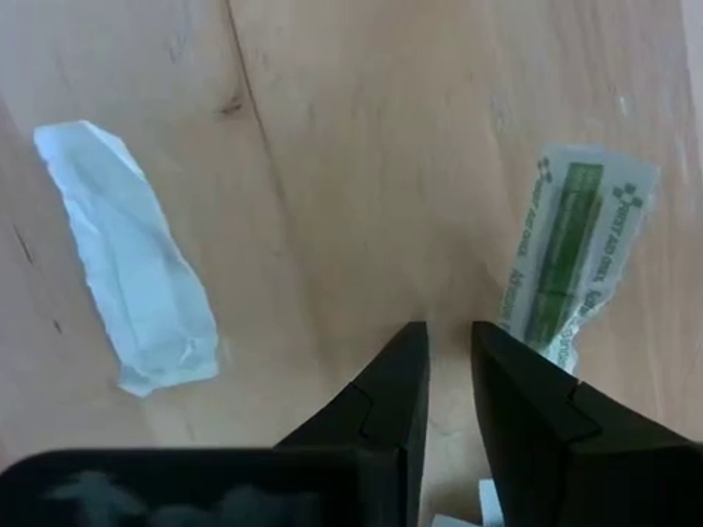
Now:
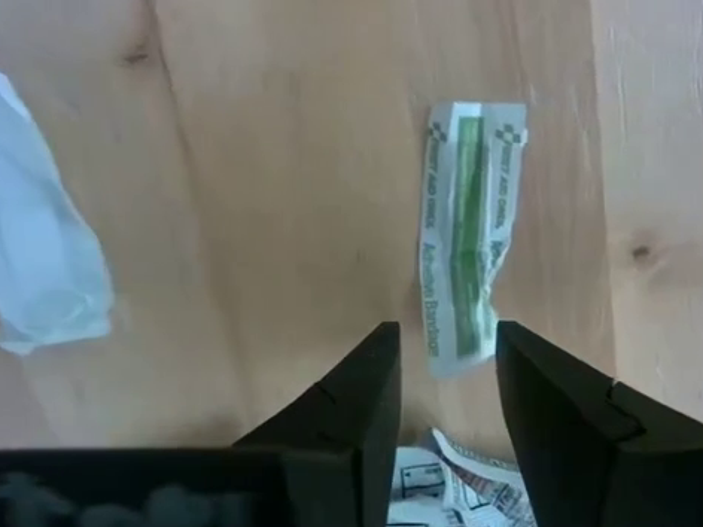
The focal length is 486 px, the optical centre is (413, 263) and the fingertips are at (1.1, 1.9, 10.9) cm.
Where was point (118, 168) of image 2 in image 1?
[220, 216]
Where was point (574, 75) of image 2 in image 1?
[666, 79]
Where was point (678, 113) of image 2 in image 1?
out of view
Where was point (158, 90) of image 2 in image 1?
[252, 138]
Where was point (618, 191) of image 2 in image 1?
out of view
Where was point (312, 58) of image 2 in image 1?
[395, 93]
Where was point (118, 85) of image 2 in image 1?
[217, 137]
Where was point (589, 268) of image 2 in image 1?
[691, 286]
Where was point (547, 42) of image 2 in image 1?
[634, 46]
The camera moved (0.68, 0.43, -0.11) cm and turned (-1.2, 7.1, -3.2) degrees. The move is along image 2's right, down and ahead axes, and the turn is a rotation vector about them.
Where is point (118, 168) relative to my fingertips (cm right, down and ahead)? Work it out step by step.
Match in image 1: (220, 216)
Lens distortion: small
Without the rotation = (220, 216) rotated by (1.2, -7.1, 3.2) degrees = (149, 189)
Disparity in x = 149 - 118 = 31 px
Pixels from centre = 149 - 413 = -264 px
Depth = (focal length × move right - pixels from centre × move ahead) / disparity = (486 × 0.68 - (-264) × (-0.11)) / 31 = (330.48 - 29.04) / 31 = 301.44 / 31 = 9.7 cm
Right of the camera = (x - centre x) × depth / focal length = (118 - 413) × 9.7 / 486 = -5.9 cm
Down from the camera = (y - centre y) × depth / focal length = (168 - 263) × 9.7 / 486 = -1.9 cm
Offset = (right, down, depth) - fingertips = (-5.9, -1.9, 9.7) - (1.1, 1.9, 10.9) = (-7.0, -3.8, -1.2) cm
Between the fingers? no
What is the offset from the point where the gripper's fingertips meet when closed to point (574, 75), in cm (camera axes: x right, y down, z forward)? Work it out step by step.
Match in image 1: (666, 79)
Lens distortion: small
Without the rotation = (666, 79) rotated by (1.2, -7.1, 3.2) degrees = (605, 90)
Disparity in x = 605 - 574 = 31 px
Pixels from centre = 605 - 413 = 192 px
Depth = (focal length × move right - pixels from centre × move ahead) / disparity = (486 × 0.68 - 192 × (-0.11)) / 31 = (330.48 - (-21.12)) / 31 = 351.6 / 31 = 11.3 cm
Right of the camera = (x - centre x) × depth / focal length = (574 - 413) × 11.3 / 486 = 3.7 cm
Down from the camera = (y - centre y) × depth / focal length = (75 - 263) × 11.3 / 486 = -4.4 cm
Offset = (right, down, depth) - fingertips = (3.7, -4.4, 11.3) - (1.1, 1.9, 10.9) = (2.6, -6.3, 0.4) cm
Between the fingers? no
